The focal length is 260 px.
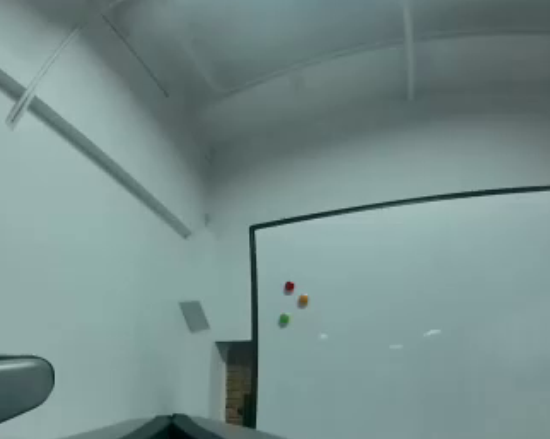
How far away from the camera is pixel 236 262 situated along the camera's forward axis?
5.533 feet

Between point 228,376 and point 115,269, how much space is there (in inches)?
39.54

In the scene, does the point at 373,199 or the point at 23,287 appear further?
the point at 373,199

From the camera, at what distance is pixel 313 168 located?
195.1 centimetres

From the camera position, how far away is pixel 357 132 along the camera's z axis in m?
2.044

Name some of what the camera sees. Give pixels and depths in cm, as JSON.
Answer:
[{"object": "whiteboard", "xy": [422, 337], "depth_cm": 65.9}]

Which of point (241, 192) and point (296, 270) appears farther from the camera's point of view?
point (241, 192)

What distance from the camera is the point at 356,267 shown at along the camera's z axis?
80.2cm

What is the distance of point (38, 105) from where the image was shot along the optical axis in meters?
0.790

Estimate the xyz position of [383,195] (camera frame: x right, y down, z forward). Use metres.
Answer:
(0.675, -0.162, 1.707)

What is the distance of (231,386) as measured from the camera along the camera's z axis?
138.2 cm

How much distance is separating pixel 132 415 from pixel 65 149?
1.265 metres

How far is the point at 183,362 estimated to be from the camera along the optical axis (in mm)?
1277

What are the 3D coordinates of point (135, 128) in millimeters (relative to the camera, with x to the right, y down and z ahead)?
(-760, -569, 1376)

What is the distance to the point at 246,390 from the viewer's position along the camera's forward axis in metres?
1.358

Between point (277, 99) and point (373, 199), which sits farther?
point (277, 99)

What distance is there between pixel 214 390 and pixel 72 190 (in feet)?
4.369

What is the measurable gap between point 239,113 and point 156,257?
137.6 centimetres
